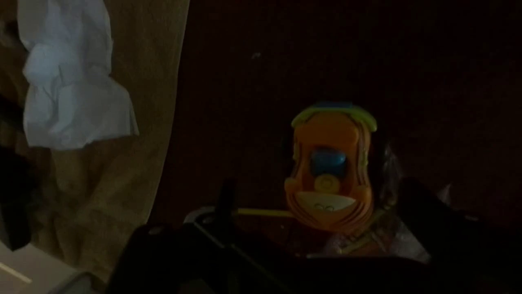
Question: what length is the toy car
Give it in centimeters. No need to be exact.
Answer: 11 cm

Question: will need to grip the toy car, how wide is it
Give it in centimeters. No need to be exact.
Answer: 6 cm

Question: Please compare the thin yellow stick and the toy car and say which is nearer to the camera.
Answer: The toy car

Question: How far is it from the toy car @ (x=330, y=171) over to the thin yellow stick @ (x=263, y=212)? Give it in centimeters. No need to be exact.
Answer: 12 cm

